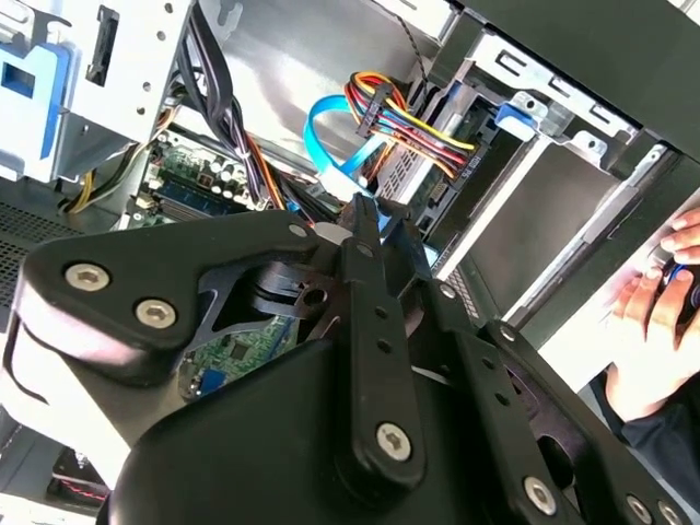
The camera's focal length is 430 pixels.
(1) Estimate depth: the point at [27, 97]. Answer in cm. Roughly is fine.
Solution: Approx. 16 centimetres.
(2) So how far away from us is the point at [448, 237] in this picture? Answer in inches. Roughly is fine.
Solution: Approx. 9 inches.
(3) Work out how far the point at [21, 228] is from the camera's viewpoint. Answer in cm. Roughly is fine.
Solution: Approx. 30 centimetres.
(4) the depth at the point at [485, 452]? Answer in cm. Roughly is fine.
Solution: Approx. 7 centimetres.
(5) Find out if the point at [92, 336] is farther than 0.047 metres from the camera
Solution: Yes.
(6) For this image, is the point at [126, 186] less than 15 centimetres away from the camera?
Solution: No.
